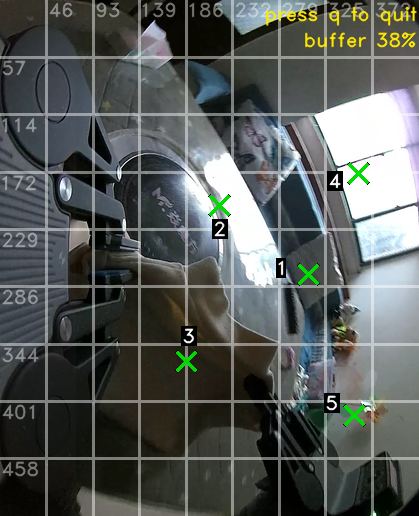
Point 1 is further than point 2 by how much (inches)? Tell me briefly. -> The front-to-back separation from point 2 back to point 1 is 57.6 inches.
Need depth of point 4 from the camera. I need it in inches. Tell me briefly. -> The distance between the lens and point 4 is 82.4 inches.
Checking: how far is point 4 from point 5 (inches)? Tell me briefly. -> Point 4 and point 5 are 96.0 inches apart.
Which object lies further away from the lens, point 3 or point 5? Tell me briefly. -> Between point 5 and point 3, the one that lies farther from the camera is point 5.
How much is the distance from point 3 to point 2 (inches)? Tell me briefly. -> The straight-line distance between point 3 and point 2 is 13.8 inches.
